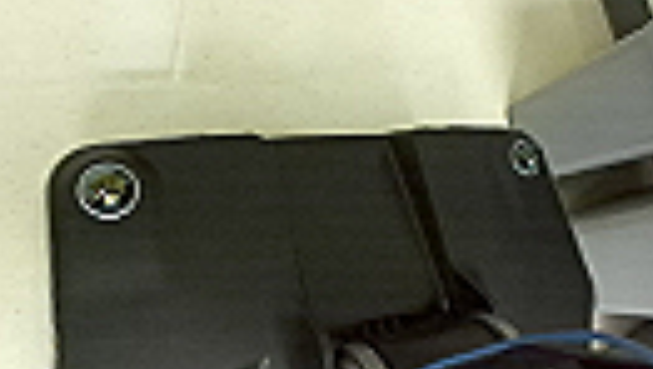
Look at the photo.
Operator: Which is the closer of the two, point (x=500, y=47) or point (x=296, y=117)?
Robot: point (x=296, y=117)
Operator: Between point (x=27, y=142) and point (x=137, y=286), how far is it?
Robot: 15.8 inches
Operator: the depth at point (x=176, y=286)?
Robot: 17.2 inches
